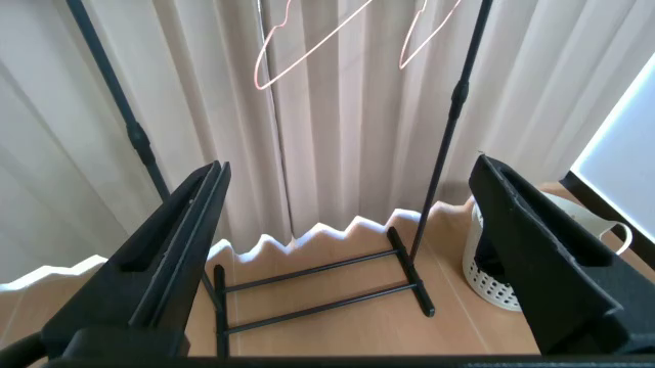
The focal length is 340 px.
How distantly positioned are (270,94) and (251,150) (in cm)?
24.2

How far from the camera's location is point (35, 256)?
1.24 m

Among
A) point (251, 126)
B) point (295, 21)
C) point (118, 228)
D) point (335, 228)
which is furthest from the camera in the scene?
point (335, 228)

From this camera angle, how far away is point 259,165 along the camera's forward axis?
113.2 centimetres

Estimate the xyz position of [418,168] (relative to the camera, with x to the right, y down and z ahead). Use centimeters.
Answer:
(37.4, -5.8, 132.8)

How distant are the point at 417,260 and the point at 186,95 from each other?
1.06 meters

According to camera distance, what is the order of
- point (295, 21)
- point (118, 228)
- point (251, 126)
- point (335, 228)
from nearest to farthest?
point (295, 21), point (251, 126), point (118, 228), point (335, 228)

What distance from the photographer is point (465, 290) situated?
128.6cm

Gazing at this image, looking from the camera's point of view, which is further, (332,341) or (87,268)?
(87,268)

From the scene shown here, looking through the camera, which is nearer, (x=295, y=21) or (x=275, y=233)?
(x=295, y=21)

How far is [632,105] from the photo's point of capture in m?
1.31

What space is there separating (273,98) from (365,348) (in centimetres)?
87.9

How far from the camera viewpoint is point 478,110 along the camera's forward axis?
1189mm

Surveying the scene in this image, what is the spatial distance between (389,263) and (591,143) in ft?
3.55

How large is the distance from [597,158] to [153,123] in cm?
180.0

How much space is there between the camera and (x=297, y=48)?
0.89 metres

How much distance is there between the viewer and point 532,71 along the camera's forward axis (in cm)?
111.4

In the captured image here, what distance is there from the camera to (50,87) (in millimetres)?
811

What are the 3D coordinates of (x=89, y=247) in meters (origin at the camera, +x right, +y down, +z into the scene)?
(-0.895, 0.251, 1.269)

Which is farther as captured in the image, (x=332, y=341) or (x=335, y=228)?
(x=335, y=228)

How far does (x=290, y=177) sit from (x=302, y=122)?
205 millimetres

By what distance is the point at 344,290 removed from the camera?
51.06 inches

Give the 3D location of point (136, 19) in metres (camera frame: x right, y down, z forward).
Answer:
(-0.419, -0.365, 0.745)
